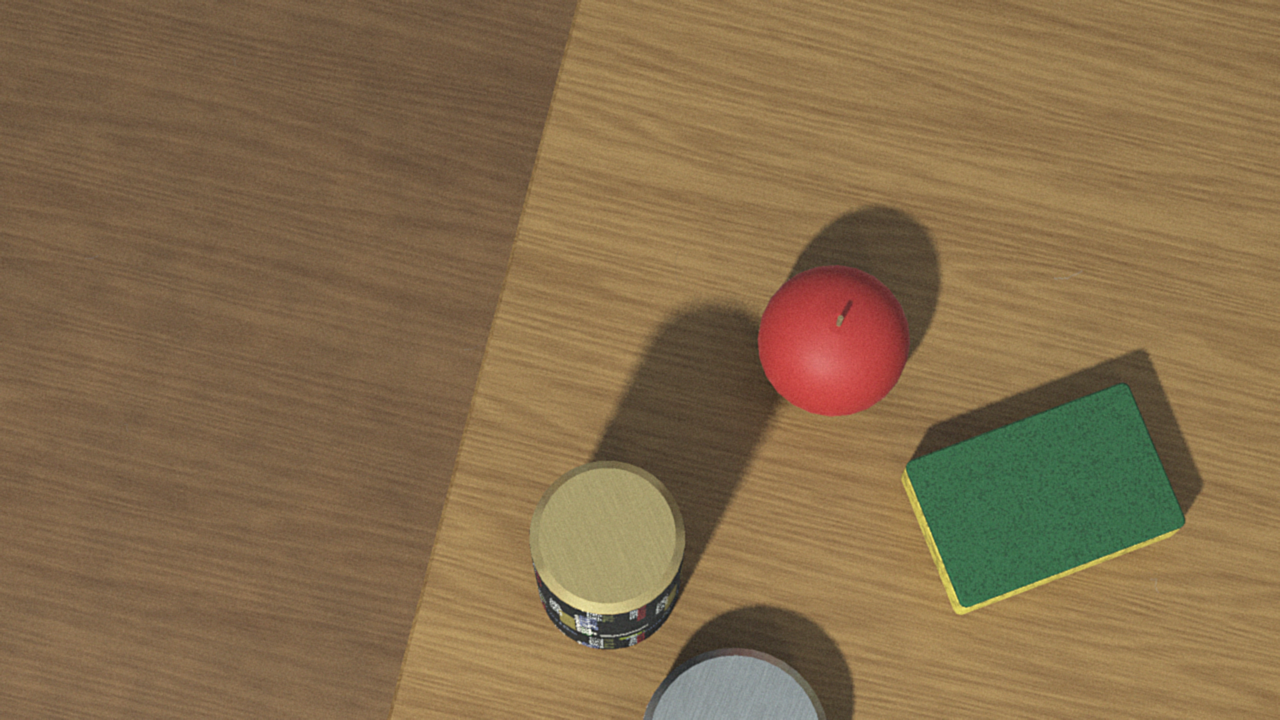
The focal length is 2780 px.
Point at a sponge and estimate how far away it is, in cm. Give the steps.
Position in the image: (1042, 498)
Endpoints: (926, 541), (1157, 454)
Span in pixels = sqrt((1157 - 926)^2 + (541 - 454)^2) = 247 px
Physical span ≈ 11.4 cm
Depth = focal length * physical span / span in pixels = 2780 * 11.4 / 247 = 128.3 cm
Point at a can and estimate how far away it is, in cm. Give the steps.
Position in the image: (607, 554)
Endpoints: (531, 555), (683, 555)
Span in pixels = 683 - 531 = 152 px
Physical span ≈ 6.4 cm
Depth = focal length * physical span / span in pixels = 2780 * 6.4 / 152 = 117.1 cm
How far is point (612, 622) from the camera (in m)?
1.195
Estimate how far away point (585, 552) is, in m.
1.174
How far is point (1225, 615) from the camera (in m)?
1.292
